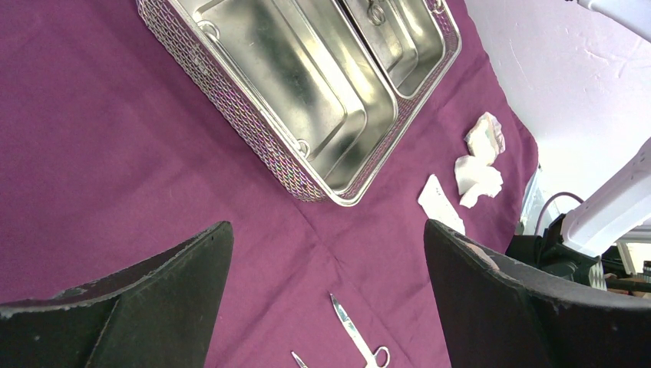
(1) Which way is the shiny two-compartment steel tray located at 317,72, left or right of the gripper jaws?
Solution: Left.
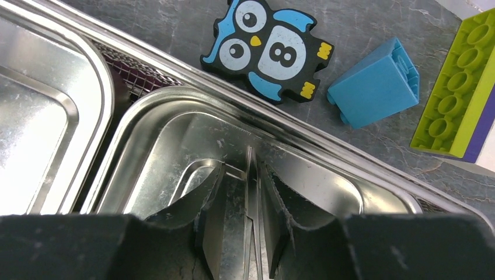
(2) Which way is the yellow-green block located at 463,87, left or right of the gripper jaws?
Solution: Right.
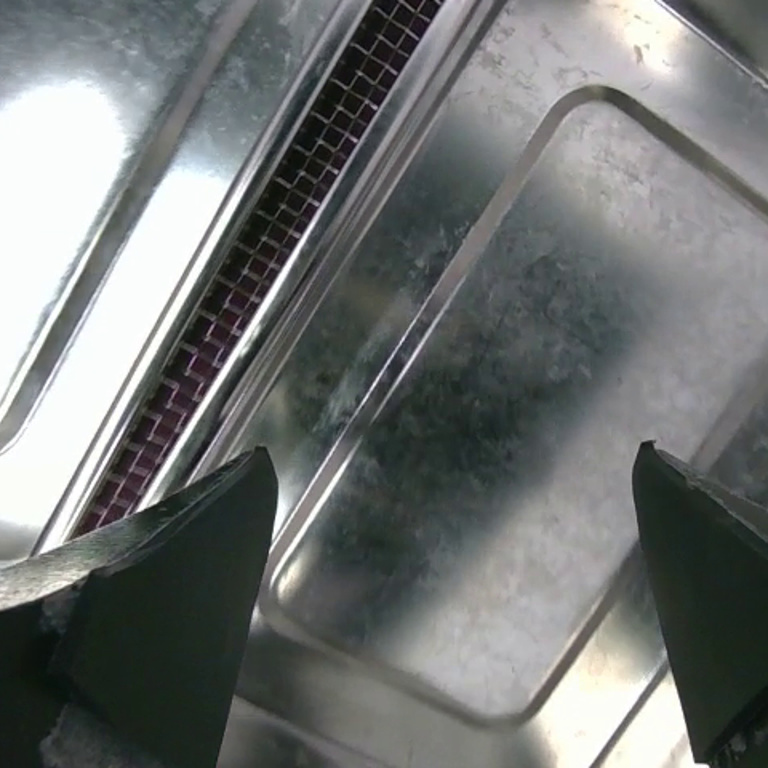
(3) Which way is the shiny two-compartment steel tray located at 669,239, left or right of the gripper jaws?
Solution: Right.
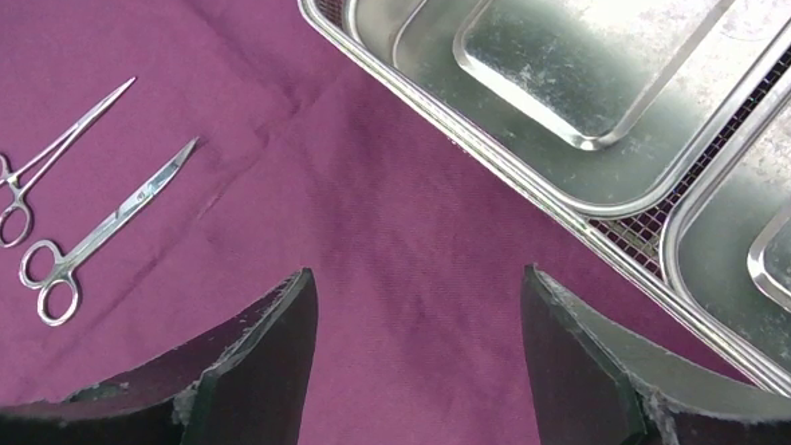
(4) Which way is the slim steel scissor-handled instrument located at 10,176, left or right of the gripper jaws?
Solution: Left.
